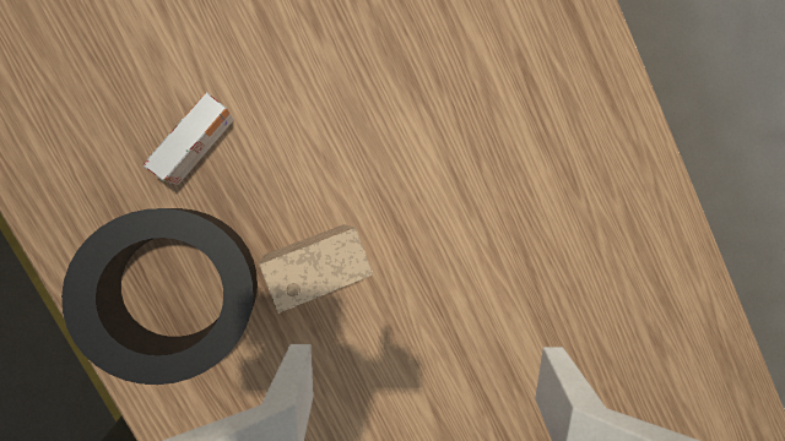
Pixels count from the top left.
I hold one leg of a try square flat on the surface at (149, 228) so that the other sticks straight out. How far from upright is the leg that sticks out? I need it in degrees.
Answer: ~0°.
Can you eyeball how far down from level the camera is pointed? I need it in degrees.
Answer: ~78°.
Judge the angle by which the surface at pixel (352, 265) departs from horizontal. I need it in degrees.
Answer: ~0°.
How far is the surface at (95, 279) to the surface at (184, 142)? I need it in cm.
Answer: ~10.2 cm.
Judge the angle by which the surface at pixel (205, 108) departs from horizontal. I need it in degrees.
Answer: ~0°.
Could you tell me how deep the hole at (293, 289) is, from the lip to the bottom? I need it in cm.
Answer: ~0.3 cm.
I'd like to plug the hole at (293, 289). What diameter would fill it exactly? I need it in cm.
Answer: ~0.9 cm.
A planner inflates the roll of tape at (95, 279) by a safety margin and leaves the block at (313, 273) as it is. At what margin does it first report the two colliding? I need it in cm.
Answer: ~0.8 cm.
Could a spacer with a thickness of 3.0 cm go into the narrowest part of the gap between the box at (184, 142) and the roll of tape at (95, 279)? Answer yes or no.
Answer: No.
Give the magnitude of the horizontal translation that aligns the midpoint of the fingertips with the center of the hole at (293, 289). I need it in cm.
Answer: ~3.1 cm.
